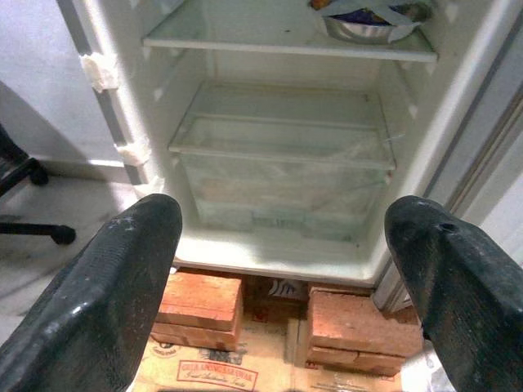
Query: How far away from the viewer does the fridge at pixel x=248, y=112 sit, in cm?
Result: That's 66.3 centimeters.
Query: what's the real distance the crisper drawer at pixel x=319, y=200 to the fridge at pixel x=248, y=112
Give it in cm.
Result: Looks like 22.8 centimeters.
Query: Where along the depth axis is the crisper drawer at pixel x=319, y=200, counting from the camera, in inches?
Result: It's about 24.5 inches away.
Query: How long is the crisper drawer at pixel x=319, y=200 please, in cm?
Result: Roughly 34.2 centimeters at its longest.
